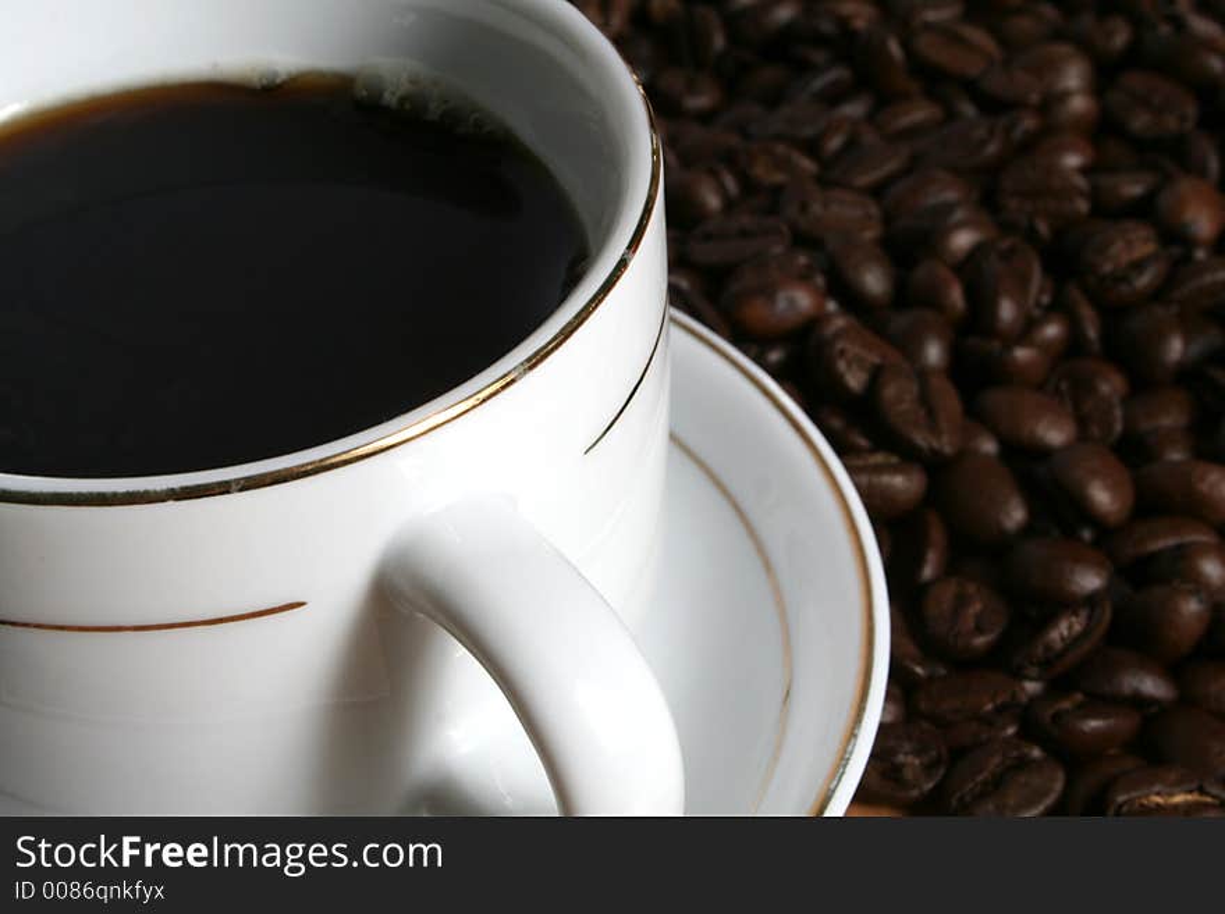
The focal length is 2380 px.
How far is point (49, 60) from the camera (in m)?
0.270
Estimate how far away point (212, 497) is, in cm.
20.3
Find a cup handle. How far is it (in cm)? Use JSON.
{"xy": [547, 655], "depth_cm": 20.3}
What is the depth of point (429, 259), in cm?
24.7
